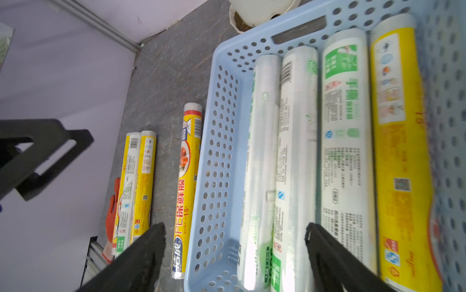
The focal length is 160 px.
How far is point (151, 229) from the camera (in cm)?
8.5
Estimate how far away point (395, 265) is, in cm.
14.0
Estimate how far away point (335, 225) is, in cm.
16.3
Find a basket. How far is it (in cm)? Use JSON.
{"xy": [212, 253], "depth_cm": 24.5}
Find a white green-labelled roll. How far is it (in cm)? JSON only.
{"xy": [254, 253], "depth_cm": 20.1}
